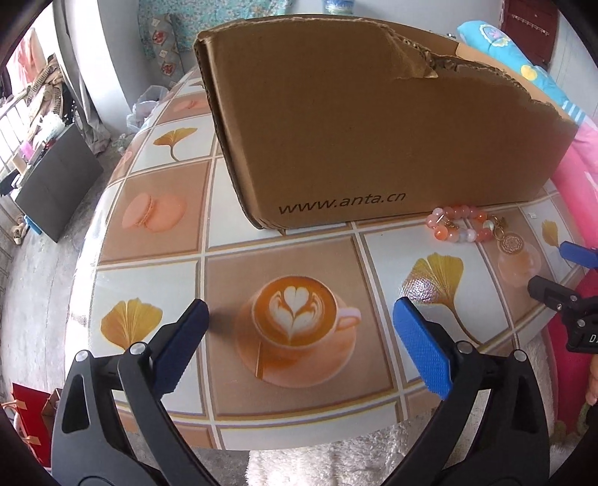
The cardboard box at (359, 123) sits 8.5 cm from the camera.
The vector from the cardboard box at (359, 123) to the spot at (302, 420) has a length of 13.6 cm.
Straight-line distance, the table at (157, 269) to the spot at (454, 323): 18.5 cm.
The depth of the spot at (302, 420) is 8.4 cm.
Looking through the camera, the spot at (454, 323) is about 10.6 cm away.
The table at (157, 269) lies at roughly 12.6 cm from the camera.
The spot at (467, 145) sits 9.5 cm from the camera.
